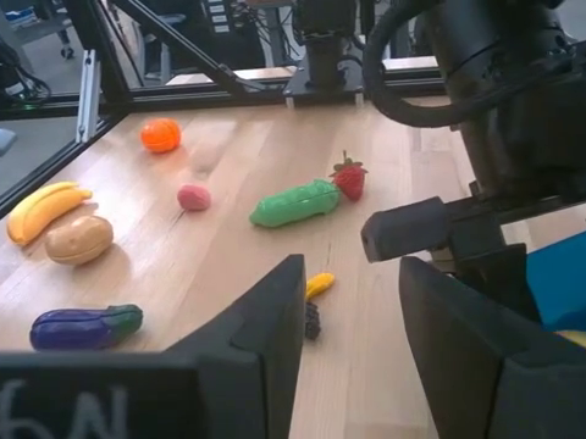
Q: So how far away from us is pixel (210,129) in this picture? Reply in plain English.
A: In this image, the depth of pixel (210,129) is roughly 610 mm.
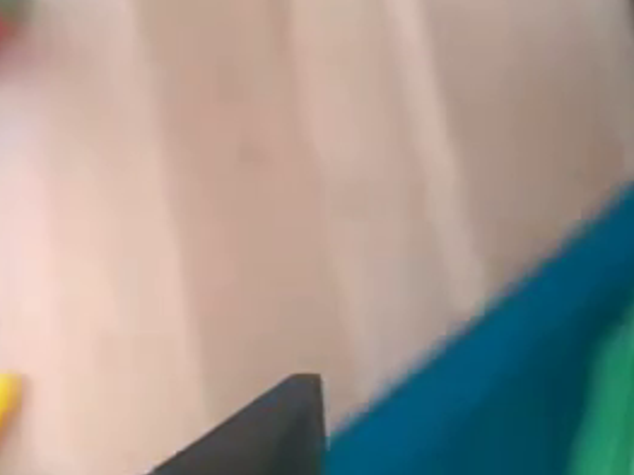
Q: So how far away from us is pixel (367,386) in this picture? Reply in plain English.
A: In this image, the depth of pixel (367,386) is roughly 242 mm.
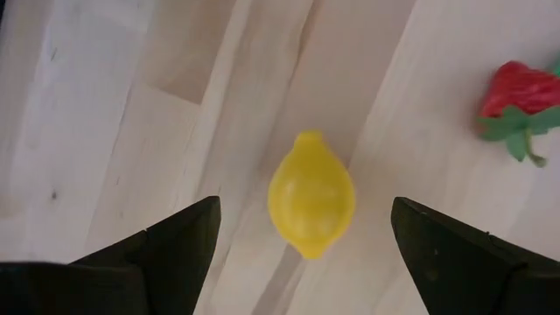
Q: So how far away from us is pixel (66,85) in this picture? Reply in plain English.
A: In this image, the depth of pixel (66,85) is roughly 177 mm.
